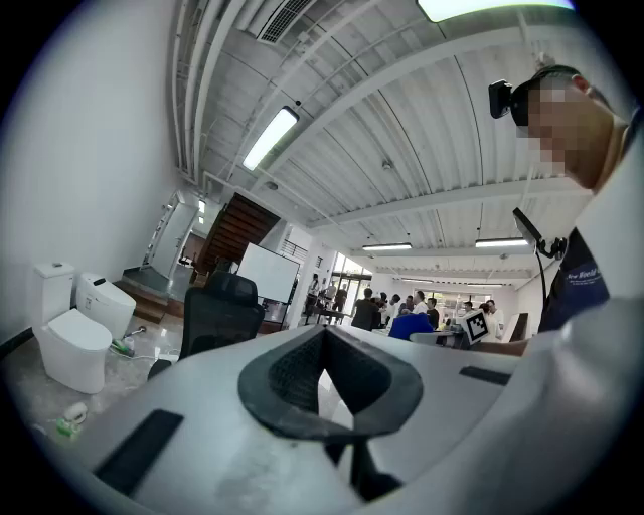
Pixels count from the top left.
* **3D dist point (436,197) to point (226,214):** 4.39 meters.
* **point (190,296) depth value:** 0.74 meters.
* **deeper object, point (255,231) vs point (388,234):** Point (255,231).
